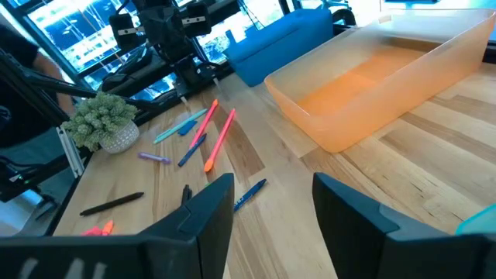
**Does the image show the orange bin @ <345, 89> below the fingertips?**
No

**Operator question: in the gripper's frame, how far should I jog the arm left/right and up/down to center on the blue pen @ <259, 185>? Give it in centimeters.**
Left 0.3 centimeters and down 11.6 centimeters

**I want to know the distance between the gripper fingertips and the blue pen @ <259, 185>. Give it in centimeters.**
Around 22.5 centimeters

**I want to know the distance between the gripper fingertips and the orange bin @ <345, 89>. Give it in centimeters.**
Around 36.2 centimeters

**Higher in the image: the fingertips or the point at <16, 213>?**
The fingertips

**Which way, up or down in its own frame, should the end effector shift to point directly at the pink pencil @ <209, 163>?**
Down

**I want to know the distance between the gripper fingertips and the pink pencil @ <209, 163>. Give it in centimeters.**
Around 31.4 centimeters

